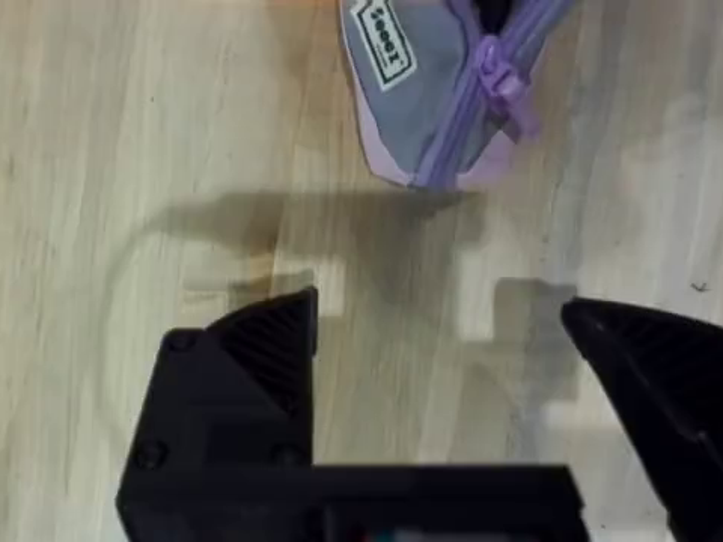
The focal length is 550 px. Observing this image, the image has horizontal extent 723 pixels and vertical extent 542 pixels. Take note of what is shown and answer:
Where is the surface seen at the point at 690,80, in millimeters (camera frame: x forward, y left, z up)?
(299, -169, 98)

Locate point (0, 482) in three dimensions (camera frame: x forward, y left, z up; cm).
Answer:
(28.0, 19.4, -11.4)

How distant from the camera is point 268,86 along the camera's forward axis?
28.6 cm

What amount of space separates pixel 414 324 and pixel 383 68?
0.421ft

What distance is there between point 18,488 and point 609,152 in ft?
1.183

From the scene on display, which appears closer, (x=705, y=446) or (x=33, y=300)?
(x=705, y=446)

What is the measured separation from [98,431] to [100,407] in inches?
0.51

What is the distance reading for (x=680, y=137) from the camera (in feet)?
0.982

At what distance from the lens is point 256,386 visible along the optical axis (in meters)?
0.142

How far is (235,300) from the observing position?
0.941 ft

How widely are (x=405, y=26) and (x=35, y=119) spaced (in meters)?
0.198

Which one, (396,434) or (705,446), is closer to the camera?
(705,446)

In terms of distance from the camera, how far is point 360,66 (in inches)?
10.07

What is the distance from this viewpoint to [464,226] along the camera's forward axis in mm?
293

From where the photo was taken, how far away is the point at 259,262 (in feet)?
0.943

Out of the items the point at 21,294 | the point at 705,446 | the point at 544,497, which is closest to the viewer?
the point at 544,497

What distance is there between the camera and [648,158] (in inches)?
11.75

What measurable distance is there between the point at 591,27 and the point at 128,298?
280 millimetres

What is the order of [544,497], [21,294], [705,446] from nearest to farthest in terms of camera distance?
[544,497]
[705,446]
[21,294]

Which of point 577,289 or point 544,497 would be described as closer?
point 544,497

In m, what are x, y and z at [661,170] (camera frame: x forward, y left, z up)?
(0.299, -0.155, 0.052)

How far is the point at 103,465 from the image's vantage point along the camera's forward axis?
0.283m

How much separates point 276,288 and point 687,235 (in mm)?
216
